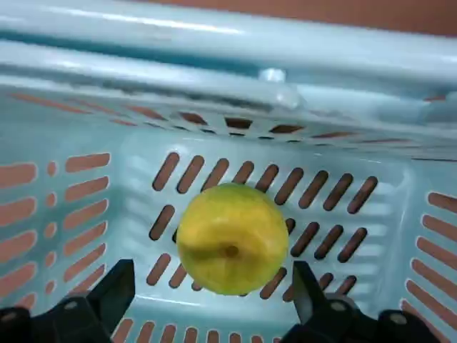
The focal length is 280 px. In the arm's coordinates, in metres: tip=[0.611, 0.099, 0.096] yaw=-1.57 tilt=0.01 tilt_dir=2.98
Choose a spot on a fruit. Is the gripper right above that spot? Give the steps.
Fruit: at (232, 239)
Going straight down, the gripper lands at: (217, 247)
Offset right in the picture ≈ 0.009 m
Offset up in the picture ≈ 0.006 m
Picture right, in the arm's axes = (cos(yaw), sin(yaw)) = (cos(-1.57), sin(-1.57)) = (0.001, -1.000)
Picture up, in the arm's axes = (-sin(yaw), cos(yaw)) = (1.000, 0.001)
Move = offset right * picture right + offset up * picture up = 0.009 * (0.001, -1.000) + 0.006 * (1.000, 0.001) = (0.006, -0.009) m
Target = tip + move = (0.611, 0.099) + (0.006, -0.009) = (0.617, 0.090) m
Length of the move = sqrt(0.006^2 + (-0.009)^2) = 0.011 m
Lined up (within 0.02 m)? 0.011 < 0.02, so yes
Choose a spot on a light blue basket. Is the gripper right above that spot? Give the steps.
Light blue basket: at (124, 94)
Going straight down, the gripper lands at: (217, 247)
Offset right in the picture ≈ -0.020 m
Offset up in the picture ≈ 0.084 m
Picture right, in the arm's axes = (cos(yaw), sin(yaw)) = (cos(-1.57), sin(-1.57)) = (0.001, -1.000)
Picture up, in the arm's axes = (-sin(yaw), cos(yaw)) = (1.000, 0.001)
Move = offset right * picture right + offset up * picture up = -0.020 * (0.001, -1.000) + 0.084 * (1.000, 0.001) = (0.084, 0.020) m
Target = tip + move = (0.611, 0.099) + (0.084, 0.020) = (0.695, 0.119) m
Length of the move = sqrt(0.084^2 + 0.020^2) = 0.086 m
Lined up (within 0.02 m)? 0.086 >= 0.02, so no
